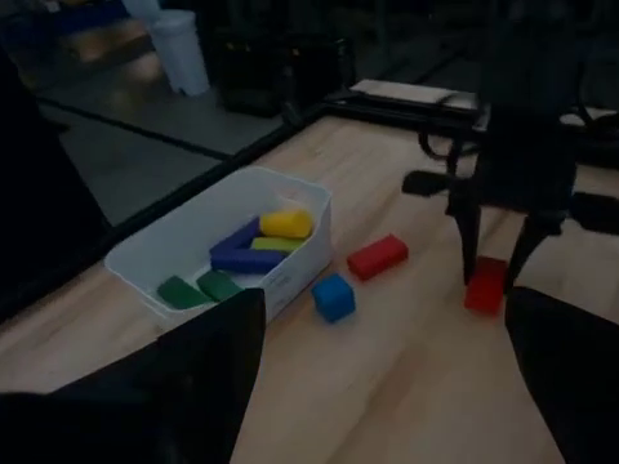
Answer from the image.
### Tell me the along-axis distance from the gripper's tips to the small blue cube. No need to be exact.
10 inches

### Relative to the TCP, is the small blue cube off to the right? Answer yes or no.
No

